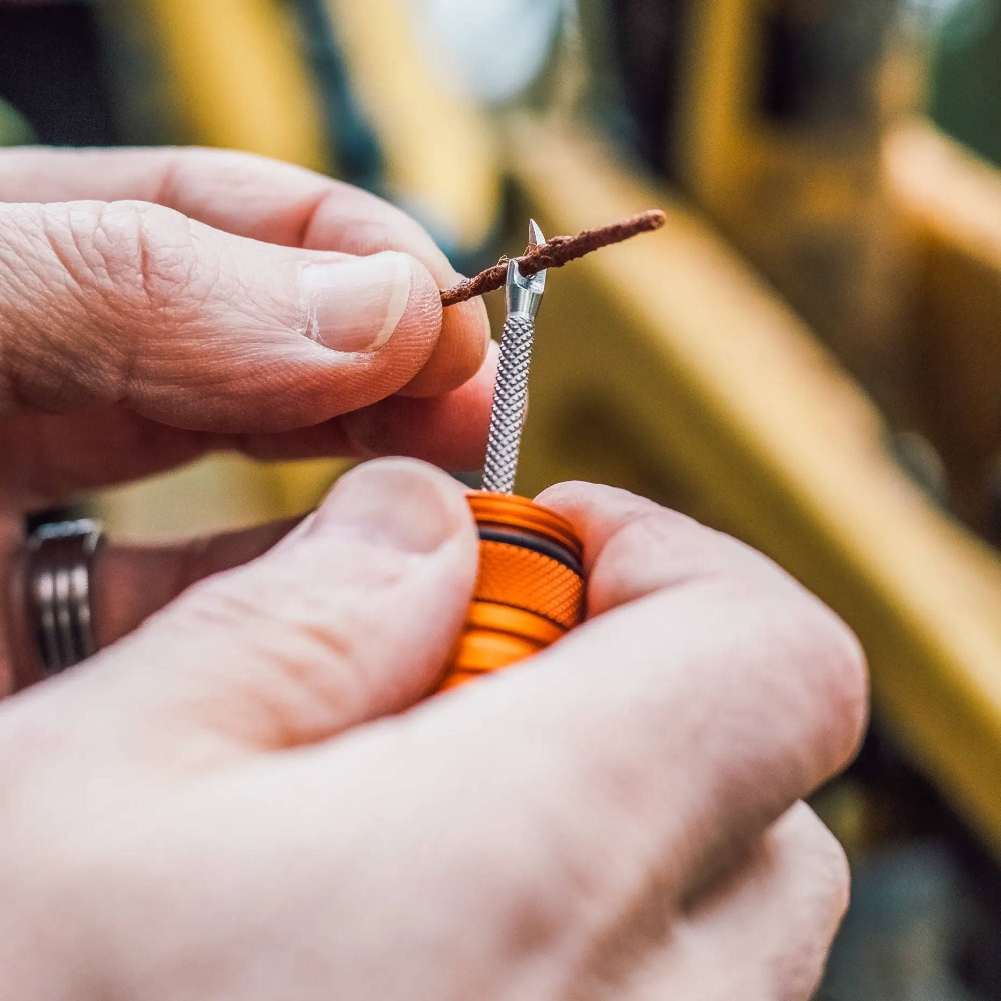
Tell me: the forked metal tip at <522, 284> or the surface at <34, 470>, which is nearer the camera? The forked metal tip at <522, 284>
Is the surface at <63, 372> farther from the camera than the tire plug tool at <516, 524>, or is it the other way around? The surface at <63, 372>
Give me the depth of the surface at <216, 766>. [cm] 15.8 cm
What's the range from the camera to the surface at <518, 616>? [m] 0.182 m
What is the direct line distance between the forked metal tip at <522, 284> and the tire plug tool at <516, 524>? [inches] 1.4 in
